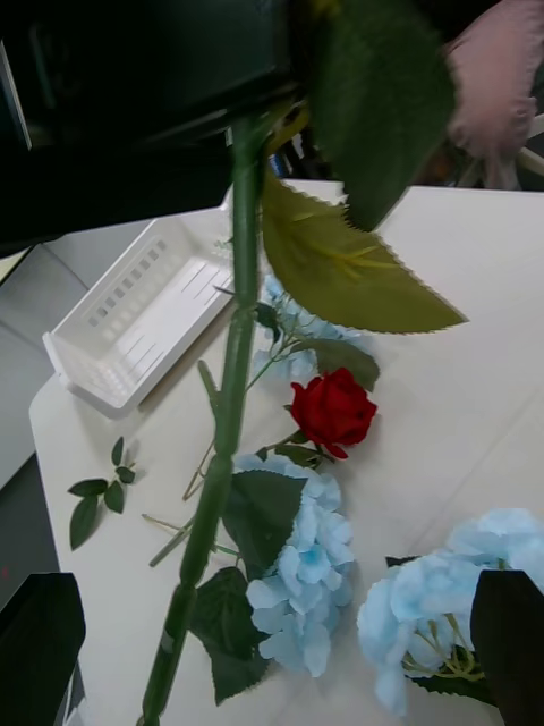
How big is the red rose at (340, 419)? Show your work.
Physical size: about 7.4 cm
Endpoints: (310, 381), (358, 442)
Size in the image = sqrt((358 - 310)^2 + (442 - 381)^2) = 78 px
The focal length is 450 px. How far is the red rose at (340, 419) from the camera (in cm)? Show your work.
Distance from the camera = focal length * physical size / size in the image = 450 * 7.4 / 78 = 42.7 cm
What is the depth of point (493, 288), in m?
0.452
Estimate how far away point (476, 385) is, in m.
0.403
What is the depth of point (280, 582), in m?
0.334
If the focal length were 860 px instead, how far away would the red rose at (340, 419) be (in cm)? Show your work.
Distance from the camera = focal length * physical size / size in the image = 860 * 7.4 / 78 = 81.6 cm
